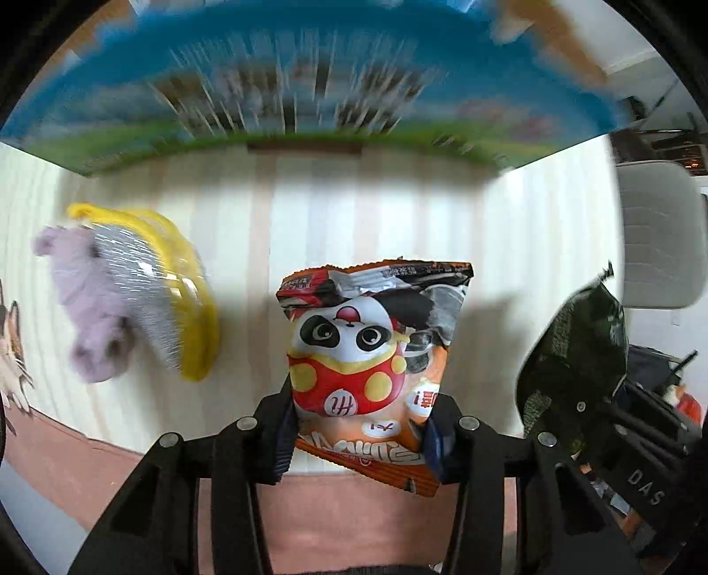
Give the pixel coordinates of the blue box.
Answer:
[309, 80]

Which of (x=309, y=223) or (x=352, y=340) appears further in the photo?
(x=309, y=223)

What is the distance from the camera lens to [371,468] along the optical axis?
86mm

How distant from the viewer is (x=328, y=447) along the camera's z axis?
86 mm

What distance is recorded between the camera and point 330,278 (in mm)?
84

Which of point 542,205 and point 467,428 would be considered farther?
point 542,205

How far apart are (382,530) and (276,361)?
0.561 feet

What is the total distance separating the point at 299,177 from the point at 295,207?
0.016 meters

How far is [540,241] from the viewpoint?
15.8cm

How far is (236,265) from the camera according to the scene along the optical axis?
0.416 ft

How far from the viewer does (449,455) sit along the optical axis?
6.9 centimetres

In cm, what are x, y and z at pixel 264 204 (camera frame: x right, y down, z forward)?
(-4.7, -4.8, 12.6)

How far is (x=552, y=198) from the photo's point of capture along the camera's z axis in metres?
0.156

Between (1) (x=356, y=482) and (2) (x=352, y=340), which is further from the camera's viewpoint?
(1) (x=356, y=482)

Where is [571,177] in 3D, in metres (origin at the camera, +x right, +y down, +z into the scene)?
(0.183, -0.104, 0.159)

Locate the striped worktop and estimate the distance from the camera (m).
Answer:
[354, 212], 0.135 m

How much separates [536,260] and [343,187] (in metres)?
0.138

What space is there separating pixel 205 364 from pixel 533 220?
0.737 feet

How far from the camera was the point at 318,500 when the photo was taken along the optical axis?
0.149 metres
